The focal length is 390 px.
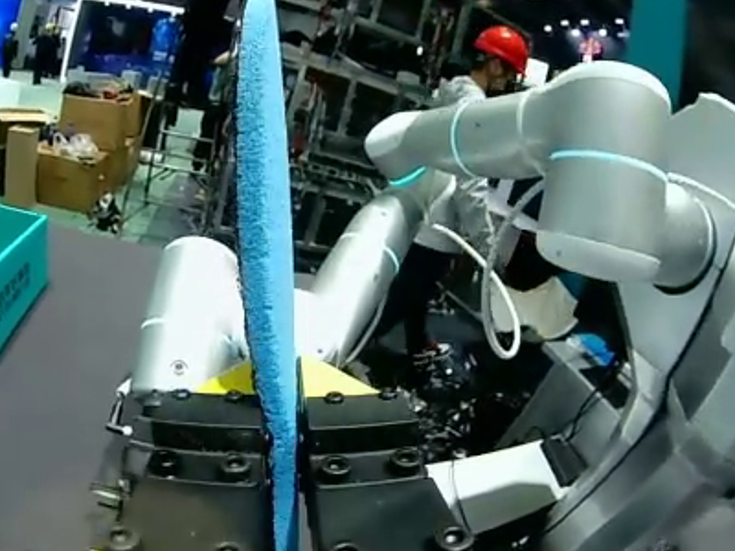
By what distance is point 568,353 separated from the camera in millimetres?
1108

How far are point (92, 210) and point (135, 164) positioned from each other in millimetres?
925

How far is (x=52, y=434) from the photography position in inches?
13.05

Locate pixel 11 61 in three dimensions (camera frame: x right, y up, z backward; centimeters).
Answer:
(-553.2, 319.3, -346.1)

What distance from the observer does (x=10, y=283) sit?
384 millimetres

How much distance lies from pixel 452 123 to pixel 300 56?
1.83 m

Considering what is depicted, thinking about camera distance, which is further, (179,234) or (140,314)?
(179,234)

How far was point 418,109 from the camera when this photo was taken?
222.9 centimetres

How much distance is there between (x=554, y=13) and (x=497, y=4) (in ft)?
3.84

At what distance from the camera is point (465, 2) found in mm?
1935

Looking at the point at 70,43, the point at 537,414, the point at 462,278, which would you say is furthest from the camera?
the point at 70,43

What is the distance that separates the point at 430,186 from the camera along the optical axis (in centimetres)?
60.7

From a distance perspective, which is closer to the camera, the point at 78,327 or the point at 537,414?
the point at 78,327

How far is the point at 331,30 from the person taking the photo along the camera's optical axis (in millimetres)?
1890

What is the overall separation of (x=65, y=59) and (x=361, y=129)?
544.1 centimetres

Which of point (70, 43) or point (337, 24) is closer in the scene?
point (337, 24)

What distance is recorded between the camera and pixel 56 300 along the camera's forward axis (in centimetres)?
52.5

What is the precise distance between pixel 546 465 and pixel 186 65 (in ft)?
9.12

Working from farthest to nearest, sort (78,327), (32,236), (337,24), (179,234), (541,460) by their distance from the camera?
(179,234), (337,24), (541,460), (78,327), (32,236)

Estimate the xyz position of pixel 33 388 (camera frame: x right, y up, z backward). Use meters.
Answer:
(-0.430, -0.178, -0.365)

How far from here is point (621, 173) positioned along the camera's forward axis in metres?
0.25

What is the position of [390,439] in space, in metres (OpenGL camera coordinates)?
(0.007, -0.039, -0.086)

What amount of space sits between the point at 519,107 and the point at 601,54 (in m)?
7.79
